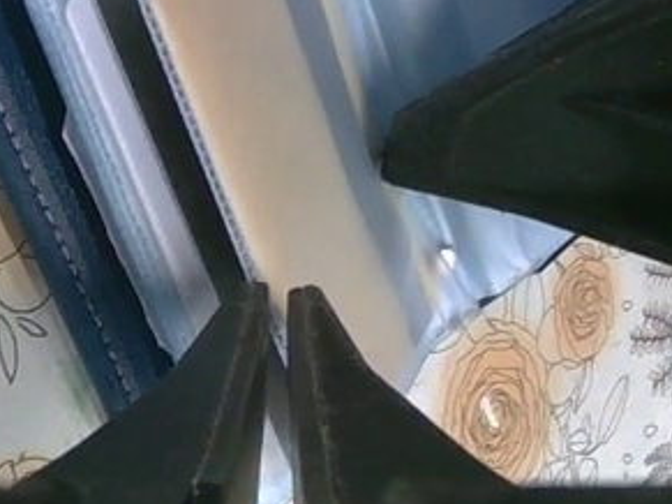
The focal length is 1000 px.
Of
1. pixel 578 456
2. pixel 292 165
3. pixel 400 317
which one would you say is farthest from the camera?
pixel 578 456

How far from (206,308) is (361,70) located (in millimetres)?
56

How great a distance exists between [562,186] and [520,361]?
62mm

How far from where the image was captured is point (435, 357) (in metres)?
0.21

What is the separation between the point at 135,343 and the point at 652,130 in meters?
0.10

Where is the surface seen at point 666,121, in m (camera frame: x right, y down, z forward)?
(0.056, -0.023, 0.171)

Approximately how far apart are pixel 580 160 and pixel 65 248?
0.304 ft

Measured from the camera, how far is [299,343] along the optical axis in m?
0.12

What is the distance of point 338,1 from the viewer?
178 millimetres

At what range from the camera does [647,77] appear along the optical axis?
6.78 inches

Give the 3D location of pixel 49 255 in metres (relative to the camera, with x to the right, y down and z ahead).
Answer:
(-0.043, 0.000, 0.147)

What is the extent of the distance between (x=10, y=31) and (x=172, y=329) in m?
0.05

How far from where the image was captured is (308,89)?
17.2 cm

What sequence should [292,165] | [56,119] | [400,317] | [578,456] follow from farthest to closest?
[578,456], [400,317], [292,165], [56,119]

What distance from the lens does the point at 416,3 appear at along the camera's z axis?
0.19 m

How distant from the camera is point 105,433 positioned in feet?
0.29

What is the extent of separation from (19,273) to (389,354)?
0.242 ft

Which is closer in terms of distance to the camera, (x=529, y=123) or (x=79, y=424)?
(x=79, y=424)

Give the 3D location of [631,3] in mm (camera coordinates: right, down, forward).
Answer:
(49, -42, 166)

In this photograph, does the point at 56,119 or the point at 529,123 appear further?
the point at 529,123

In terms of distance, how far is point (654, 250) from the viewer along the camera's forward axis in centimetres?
18.1

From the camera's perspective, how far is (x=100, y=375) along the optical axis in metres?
0.15

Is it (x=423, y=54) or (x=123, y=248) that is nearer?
(x=123, y=248)
